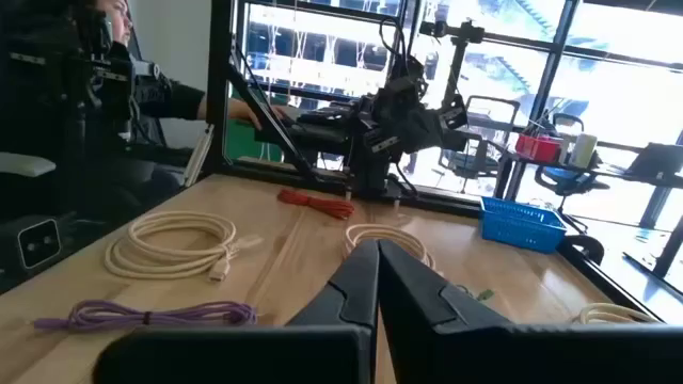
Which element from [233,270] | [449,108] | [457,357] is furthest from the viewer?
[449,108]

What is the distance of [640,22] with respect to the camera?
10.862ft

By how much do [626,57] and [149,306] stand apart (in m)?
4.497

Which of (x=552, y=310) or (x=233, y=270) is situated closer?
(x=233, y=270)

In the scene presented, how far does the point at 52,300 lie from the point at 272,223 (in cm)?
30.1

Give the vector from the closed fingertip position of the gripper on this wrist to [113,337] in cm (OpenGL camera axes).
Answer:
(-21.9, -10.9, -19.3)

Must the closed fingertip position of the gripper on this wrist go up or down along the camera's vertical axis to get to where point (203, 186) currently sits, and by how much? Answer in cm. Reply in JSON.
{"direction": "up", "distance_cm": 3.3}

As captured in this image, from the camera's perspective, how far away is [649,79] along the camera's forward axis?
3427 mm

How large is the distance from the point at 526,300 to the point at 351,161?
457 mm

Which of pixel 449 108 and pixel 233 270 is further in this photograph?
pixel 449 108

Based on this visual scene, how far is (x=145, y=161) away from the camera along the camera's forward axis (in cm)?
76.9

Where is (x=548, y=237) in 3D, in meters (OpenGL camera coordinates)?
(0.372, -0.082, -0.643)

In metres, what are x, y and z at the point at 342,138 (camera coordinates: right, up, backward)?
(-0.022, 0.181, -1.134)

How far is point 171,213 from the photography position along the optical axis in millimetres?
510

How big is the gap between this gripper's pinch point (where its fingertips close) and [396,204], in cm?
65.6

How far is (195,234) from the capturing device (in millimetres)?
502

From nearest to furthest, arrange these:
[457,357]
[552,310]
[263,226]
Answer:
[457,357], [552,310], [263,226]

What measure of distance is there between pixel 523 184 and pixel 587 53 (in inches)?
57.58

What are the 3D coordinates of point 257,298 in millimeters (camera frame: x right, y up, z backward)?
(-103, -118, -389)

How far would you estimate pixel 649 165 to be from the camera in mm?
2402

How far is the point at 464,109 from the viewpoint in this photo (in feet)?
2.006

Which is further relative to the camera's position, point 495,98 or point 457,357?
point 495,98

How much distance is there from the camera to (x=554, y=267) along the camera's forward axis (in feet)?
1.967

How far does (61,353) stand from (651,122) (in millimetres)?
4733

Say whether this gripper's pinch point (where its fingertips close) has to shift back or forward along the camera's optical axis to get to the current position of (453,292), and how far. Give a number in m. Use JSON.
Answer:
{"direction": "back", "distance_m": 0.039}

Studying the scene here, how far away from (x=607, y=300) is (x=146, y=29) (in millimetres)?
3742

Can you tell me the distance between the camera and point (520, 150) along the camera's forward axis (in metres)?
2.448
